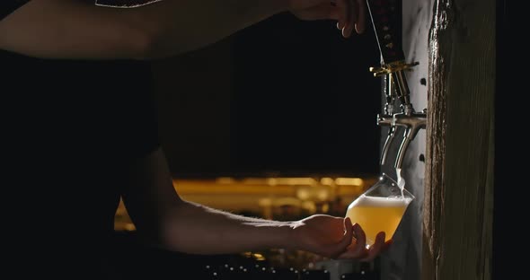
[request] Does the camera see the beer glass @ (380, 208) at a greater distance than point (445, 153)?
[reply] yes
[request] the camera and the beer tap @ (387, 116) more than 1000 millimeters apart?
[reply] yes
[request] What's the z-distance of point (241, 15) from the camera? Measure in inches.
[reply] 66.9
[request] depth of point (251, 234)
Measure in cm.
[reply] 189.6
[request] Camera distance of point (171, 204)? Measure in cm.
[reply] 196.4
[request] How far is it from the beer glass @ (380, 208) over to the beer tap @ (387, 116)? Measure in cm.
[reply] 28.4
